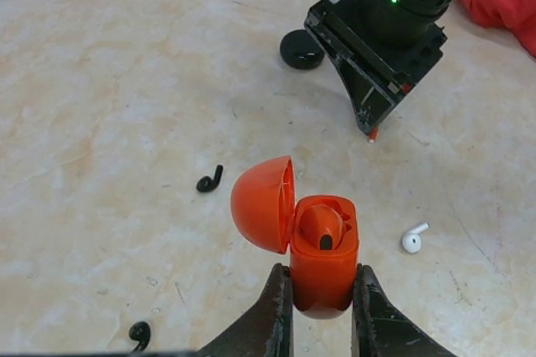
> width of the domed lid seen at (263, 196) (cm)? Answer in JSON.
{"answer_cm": 1.8}
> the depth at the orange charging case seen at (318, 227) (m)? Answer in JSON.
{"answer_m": 0.125}
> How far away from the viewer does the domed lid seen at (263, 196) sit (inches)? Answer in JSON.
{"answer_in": 4.8}
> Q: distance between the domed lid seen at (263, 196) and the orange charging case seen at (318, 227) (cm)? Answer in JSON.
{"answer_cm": 1.8}
